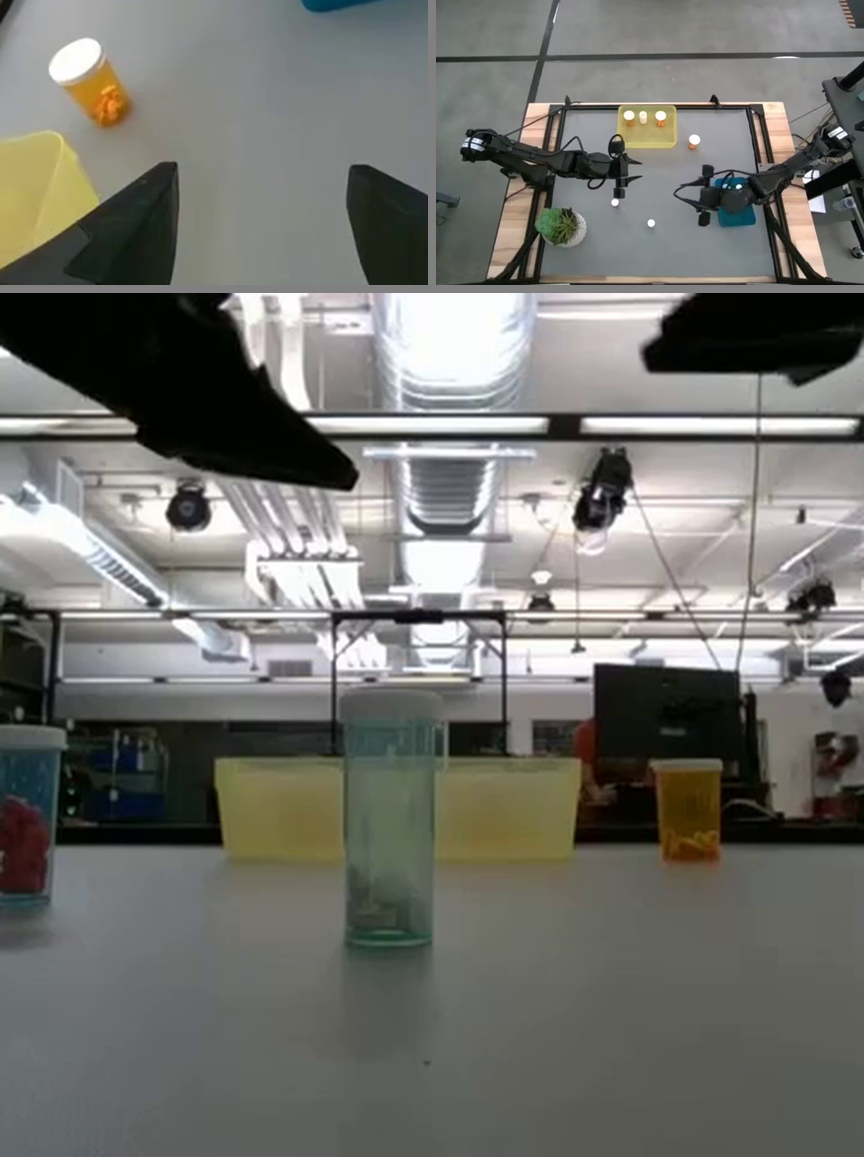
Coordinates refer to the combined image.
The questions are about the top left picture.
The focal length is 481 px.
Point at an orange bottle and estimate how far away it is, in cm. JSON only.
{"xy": [87, 82], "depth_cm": 39.1}
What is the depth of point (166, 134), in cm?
40.6
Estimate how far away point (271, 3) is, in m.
0.471
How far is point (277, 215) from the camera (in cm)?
32.9
